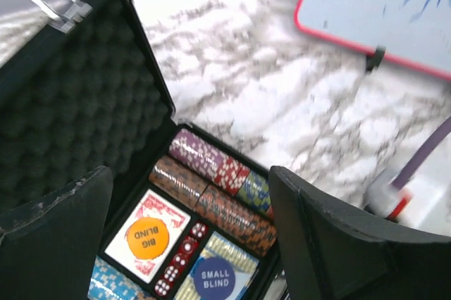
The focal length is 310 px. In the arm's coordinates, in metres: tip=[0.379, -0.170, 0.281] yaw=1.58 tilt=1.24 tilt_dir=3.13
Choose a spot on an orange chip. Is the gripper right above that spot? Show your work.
Orange chip: at (148, 236)
Going straight down, the gripper lands at: (188, 221)
Error right in the image ≈ -0.048 m
Error up in the image ≈ -0.018 m
Image right, in the arm's axes = (cos(yaw), sin(yaw)) = (cos(1.58), sin(1.58)) = (-0.009, 1.000)
Image up, in the arm's axes = (-sin(yaw), cos(yaw)) = (-1.000, -0.009)
Move = error right × image right + error up × image up = -0.048 × (-0.009, 1.000) + (-0.018) × (-1.000, -0.009) = (0.018, -0.048) m
Target = tip + move = (0.379, -0.170) + (0.018, -0.048) = (0.397, -0.218) m
Length of the move = √(0.018² + (-0.048)²) = 0.051 m
Lined up (within 0.02 m)? 0.051 ≥ 0.02, so no
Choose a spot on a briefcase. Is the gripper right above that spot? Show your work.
Briefcase: at (68, 115)
Going straight down, the gripper lands at: (188, 221)
Error right in the image ≈ -0.105 m
Error up in the image ≈ 0.075 m
Image right, in the arm's axes = (cos(yaw), sin(yaw)) = (cos(1.58), sin(1.58)) = (-0.009, 1.000)
Image up, in the arm's axes = (-sin(yaw), cos(yaw)) = (-1.000, -0.009)
Move = error right × image right + error up × image up = -0.105 × (-0.009, 1.000) + 0.075 × (-1.000, -0.009) = (-0.074, -0.106) m
Target = tip + move = (0.379, -0.170) + (-0.074, -0.106) = (0.305, -0.276) m
Length of the move = √((-0.074)² + (-0.106)²) = 0.129 m
Lined up (within 0.02 m)? 0.129 ≥ 0.02, so no
